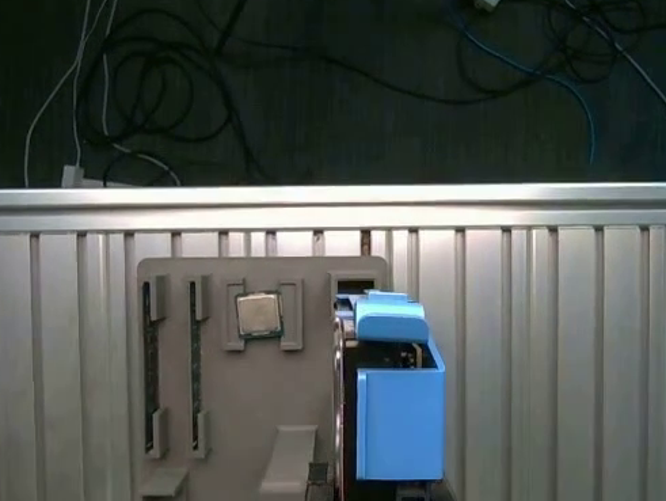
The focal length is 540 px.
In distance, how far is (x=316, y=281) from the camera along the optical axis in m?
0.445

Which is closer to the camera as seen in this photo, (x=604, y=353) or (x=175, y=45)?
(x=604, y=353)

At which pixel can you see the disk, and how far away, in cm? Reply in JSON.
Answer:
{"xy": [399, 402], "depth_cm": 11.1}

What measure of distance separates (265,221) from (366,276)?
9.9cm

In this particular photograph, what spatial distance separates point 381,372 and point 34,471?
46.1cm

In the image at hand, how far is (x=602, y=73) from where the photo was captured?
51.67 inches

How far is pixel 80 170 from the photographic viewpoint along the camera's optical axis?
1308 mm

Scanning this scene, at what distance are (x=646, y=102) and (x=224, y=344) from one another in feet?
4.281

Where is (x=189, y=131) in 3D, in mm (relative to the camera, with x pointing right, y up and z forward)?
(-344, 285, 1311)

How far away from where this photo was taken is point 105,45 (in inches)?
52.14

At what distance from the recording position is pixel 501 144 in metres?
1.310

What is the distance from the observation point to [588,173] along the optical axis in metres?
1.307

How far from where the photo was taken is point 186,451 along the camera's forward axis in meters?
0.440

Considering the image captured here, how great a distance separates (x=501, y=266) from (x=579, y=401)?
0.442ft

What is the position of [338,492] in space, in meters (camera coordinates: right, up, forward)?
(0.001, -0.056, 0.121)

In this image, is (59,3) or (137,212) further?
(59,3)

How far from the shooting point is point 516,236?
0.452 meters

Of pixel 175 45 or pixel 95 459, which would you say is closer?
pixel 95 459

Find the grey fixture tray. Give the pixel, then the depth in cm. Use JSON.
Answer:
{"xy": [206, 410], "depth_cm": 43.1}
